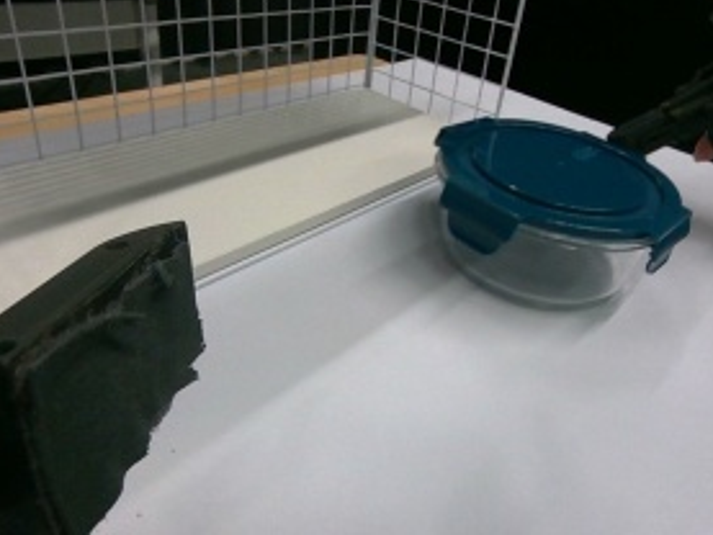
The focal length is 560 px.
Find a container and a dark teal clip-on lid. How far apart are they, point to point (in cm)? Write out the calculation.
Container: pixel (562, 214), depth ≈ 29.6 cm
Dark teal clip-on lid: pixel (531, 173), depth ≈ 32.9 cm
Gap in the image plane ≈ 2.7 cm
Depth gap = 32.9 − 29.6 = 3.3 cm
Total distance = √(gap in the image plane² + depth gap²) = √(2.7² + 3.3²) = 4.3 cm
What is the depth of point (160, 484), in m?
0.205
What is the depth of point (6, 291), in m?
0.254
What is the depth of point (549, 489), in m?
0.228
